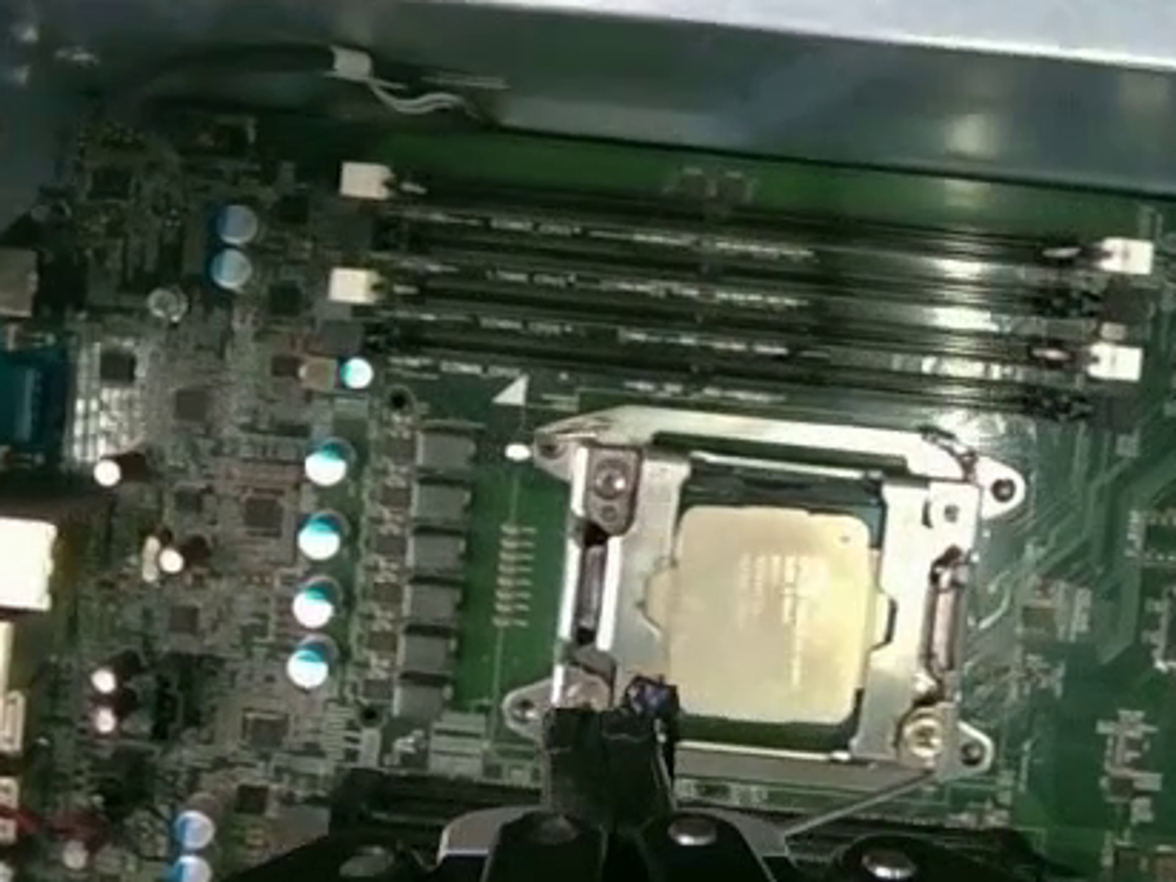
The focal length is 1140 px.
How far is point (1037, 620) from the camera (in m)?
0.237
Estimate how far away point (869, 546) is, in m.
0.230
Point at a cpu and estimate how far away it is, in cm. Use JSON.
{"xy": [766, 595], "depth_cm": 22.9}
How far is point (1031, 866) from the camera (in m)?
0.232
